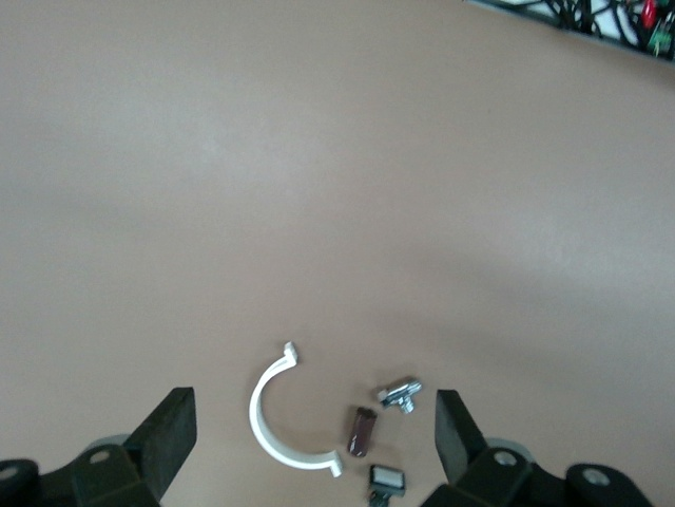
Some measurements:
camera to point column 170, row 114 distance pls
(in cm) about 53.5 cm
What's the z-distance of point column 253, row 241 from the camera? (in cm) about 55.3 cm
Which has the larger depth value, point column 174, row 87 or point column 19, row 474? point column 174, row 87
Estimate how far from the lens point column 483, row 45 is. (in cm) about 51.0 cm
Estimate depth: point column 378, row 475. (in cm) about 57.0 cm
